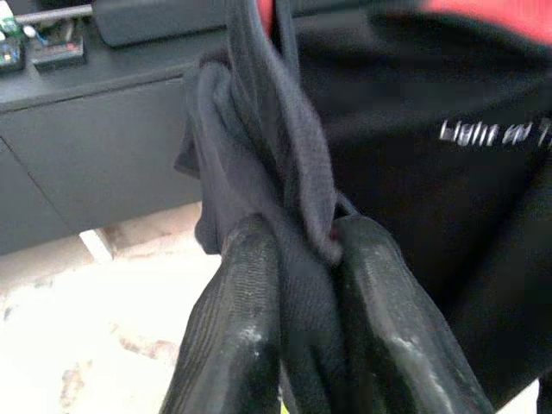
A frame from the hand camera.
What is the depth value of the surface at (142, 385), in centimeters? About 77.5 centimeters.
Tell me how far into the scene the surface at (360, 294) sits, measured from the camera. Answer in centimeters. Depth: 6.3 centimeters.
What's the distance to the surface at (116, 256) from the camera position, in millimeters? Approximately 1026 millimeters.
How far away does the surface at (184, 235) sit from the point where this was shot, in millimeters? It's 1068 millimeters away.
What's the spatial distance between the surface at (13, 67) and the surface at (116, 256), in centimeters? Estimated: 55.3 centimeters.
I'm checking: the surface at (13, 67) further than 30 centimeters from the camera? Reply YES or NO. YES
